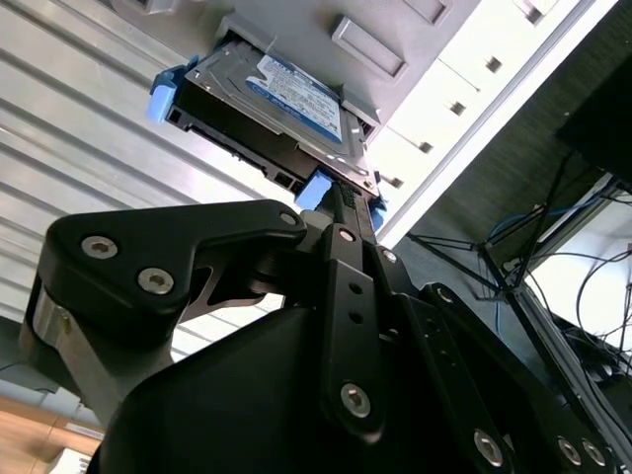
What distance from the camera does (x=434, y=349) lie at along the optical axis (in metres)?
0.082

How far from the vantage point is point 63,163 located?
13.55 inches

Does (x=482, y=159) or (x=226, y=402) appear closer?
(x=226, y=402)

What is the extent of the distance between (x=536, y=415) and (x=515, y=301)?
3.601 feet

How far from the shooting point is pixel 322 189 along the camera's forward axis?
0.180 meters

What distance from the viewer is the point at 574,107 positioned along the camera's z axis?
1.110 m

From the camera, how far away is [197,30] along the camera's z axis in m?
0.282

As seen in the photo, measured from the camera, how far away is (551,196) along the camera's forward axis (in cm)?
112.0

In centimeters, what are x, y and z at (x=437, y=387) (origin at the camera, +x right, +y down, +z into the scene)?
(2.3, 2.9, 7.3)

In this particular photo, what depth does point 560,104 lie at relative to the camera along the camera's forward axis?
3.627ft

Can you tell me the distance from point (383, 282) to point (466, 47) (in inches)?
10.20

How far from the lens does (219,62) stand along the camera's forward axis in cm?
19.2

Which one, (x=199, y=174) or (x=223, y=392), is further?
(x=199, y=174)

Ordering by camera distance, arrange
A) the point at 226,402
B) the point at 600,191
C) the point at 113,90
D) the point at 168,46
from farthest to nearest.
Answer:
1. the point at 600,191
2. the point at 113,90
3. the point at 168,46
4. the point at 226,402

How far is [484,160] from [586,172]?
31.7cm

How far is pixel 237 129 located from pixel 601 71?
50.00 inches

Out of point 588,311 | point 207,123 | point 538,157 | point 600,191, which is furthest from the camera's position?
point 588,311

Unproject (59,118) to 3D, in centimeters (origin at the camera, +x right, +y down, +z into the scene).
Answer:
(-21.3, -9.7, 32.3)

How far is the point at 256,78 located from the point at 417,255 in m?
1.298

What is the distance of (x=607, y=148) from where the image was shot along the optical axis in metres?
0.991

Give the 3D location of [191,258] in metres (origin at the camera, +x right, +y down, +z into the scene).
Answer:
(-0.026, 0.005, 0.082)

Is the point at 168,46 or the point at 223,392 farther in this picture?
the point at 168,46

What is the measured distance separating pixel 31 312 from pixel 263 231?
0.176ft
